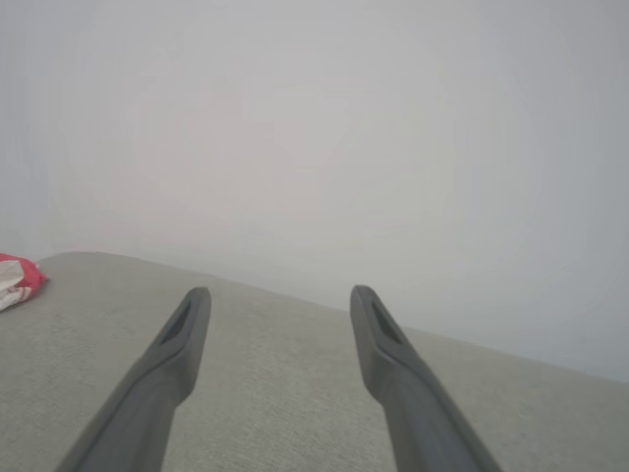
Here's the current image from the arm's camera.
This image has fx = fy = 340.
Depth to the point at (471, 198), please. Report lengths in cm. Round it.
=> 51 cm.
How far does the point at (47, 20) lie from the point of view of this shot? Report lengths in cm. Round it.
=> 58 cm.
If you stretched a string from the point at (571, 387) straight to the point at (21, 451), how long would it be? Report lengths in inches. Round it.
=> 20 in.
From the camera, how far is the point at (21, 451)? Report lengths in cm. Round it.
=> 24 cm.
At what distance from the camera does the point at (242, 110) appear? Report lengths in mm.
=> 547 mm.
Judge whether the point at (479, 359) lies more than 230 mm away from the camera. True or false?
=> True.
